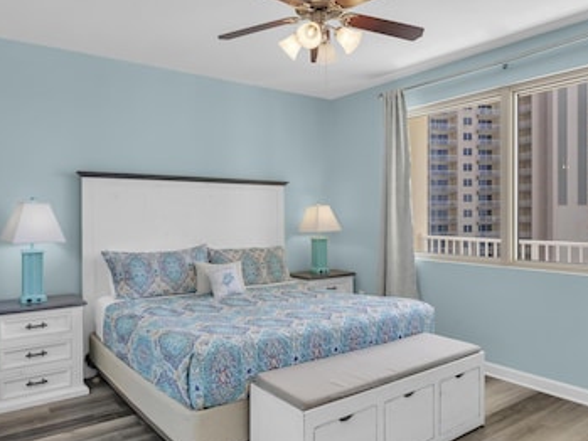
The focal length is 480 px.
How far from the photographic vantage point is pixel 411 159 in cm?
467

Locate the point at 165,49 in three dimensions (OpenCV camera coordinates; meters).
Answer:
(-1.00, -1.33, 3.88)

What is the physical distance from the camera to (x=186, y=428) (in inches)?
92.8

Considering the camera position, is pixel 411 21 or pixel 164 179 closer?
pixel 411 21

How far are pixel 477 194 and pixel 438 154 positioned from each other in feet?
2.10

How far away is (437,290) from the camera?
4232mm

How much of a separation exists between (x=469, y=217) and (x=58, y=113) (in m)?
3.57

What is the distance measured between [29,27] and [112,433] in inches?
110

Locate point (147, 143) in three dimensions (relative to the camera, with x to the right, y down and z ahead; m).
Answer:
(-1.27, -0.66, 4.27)

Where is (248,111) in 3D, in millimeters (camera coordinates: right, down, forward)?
(-445, -1067, 4863)

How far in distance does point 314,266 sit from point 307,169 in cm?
109

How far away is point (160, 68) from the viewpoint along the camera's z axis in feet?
14.2

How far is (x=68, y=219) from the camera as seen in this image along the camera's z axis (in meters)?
3.90

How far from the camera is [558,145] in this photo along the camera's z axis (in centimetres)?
396

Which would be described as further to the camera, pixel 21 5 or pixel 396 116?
pixel 396 116

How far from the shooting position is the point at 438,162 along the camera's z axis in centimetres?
470

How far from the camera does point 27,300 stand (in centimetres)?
347

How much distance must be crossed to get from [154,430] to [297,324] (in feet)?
3.52

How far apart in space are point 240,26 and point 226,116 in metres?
1.37

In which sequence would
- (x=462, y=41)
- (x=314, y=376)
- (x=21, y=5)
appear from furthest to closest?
(x=462, y=41), (x=21, y=5), (x=314, y=376)

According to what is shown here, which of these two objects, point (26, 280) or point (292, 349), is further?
point (26, 280)

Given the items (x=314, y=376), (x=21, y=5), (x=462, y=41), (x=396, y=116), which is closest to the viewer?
(x=314, y=376)

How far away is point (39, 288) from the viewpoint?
3515 mm
